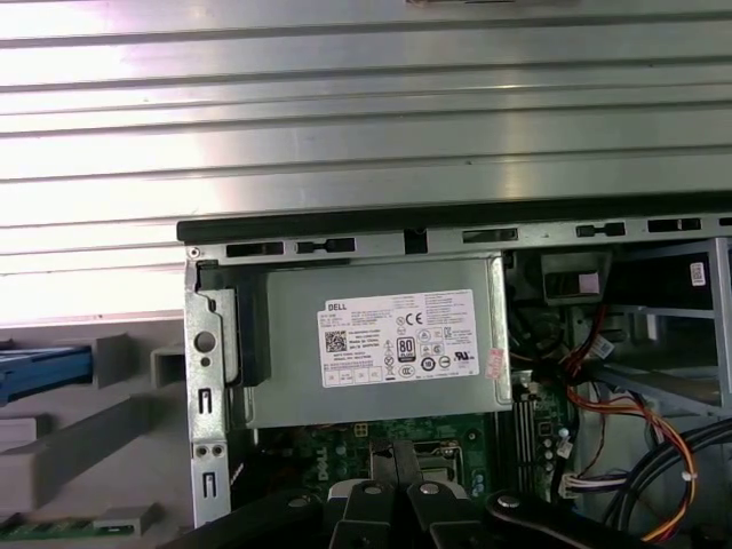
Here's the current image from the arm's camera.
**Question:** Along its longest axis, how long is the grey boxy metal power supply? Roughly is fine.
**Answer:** about 4 in

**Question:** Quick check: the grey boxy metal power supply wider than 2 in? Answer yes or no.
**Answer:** yes

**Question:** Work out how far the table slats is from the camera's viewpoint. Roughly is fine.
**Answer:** about 15 in

